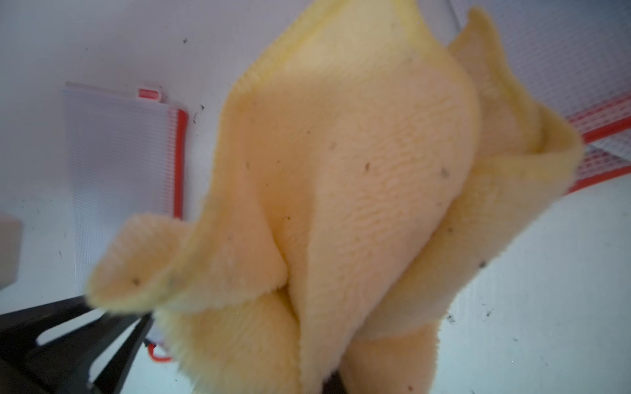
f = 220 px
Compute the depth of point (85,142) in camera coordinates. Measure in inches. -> 9.8 inches
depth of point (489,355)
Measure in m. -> 0.156 meters
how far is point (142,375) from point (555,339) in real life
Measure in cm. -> 42.5 centimeters
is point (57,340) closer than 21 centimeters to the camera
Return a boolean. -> true
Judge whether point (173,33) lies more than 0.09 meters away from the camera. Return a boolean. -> true
